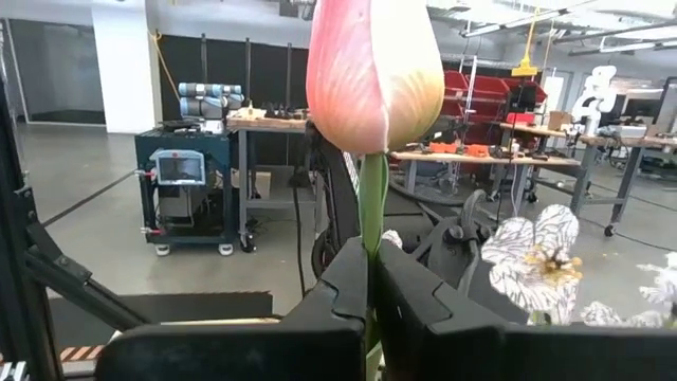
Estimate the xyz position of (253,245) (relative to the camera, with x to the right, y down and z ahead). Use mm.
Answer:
(-634, 391, 2517)

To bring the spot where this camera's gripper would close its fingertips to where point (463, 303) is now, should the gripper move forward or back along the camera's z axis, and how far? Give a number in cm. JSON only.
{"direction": "back", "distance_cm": 4.3}

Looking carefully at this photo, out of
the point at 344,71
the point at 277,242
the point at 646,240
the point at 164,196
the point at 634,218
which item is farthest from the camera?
the point at 634,218

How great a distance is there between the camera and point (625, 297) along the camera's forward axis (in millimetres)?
2213

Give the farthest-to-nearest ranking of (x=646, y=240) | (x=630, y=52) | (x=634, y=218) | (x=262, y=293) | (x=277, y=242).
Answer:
(x=630, y=52) → (x=634, y=218) → (x=646, y=240) → (x=277, y=242) → (x=262, y=293)

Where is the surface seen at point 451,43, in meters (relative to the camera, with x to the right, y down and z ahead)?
(1.471, -1.946, 4.466)

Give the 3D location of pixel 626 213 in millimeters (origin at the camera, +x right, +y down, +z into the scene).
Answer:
(3210, 238, 3771)

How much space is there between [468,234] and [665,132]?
4.373m

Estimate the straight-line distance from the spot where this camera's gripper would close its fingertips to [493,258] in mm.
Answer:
132

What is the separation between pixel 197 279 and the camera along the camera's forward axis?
2.110 metres

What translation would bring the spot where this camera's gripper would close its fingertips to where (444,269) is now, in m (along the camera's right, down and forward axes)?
(0.054, 0.029, 0.100)

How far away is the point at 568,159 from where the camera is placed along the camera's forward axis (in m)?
3.104

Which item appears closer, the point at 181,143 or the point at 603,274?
the point at 181,143

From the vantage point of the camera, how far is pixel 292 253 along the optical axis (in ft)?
8.267

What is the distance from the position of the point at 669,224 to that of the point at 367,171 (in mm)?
4832

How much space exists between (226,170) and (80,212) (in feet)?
5.380

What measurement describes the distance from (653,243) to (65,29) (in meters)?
6.935

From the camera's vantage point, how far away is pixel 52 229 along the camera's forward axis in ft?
8.479

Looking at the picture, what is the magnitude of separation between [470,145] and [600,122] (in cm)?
114.0

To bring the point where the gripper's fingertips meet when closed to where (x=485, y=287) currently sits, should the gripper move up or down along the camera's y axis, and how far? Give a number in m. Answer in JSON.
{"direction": "down", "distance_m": 0.038}

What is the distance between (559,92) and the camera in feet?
14.633

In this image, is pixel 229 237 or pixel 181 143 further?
pixel 229 237

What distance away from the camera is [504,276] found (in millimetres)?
199

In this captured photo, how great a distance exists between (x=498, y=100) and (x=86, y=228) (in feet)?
14.578

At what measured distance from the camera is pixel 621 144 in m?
2.968

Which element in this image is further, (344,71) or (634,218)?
(634,218)

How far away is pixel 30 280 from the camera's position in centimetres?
32.7
